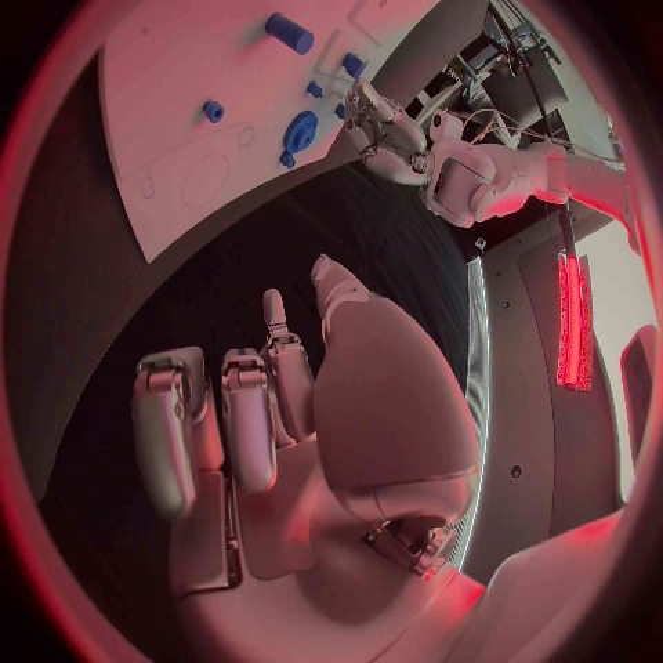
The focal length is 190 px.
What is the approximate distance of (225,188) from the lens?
202mm

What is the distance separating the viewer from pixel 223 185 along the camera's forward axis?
193 millimetres

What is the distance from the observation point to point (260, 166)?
22.6 cm

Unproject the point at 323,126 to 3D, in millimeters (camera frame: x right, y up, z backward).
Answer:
(-6, 298, -259)

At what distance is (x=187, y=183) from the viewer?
139 mm

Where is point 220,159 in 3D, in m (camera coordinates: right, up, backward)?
(-0.121, 0.157, -0.156)

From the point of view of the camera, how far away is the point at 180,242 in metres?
0.218

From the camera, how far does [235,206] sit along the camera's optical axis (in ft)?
0.930

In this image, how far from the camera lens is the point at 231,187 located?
21.0 centimetres

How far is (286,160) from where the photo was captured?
24.9cm

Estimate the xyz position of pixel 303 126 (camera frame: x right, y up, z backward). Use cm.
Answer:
(-3.4, 23.7, -20.4)

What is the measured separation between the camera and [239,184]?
22.0 cm
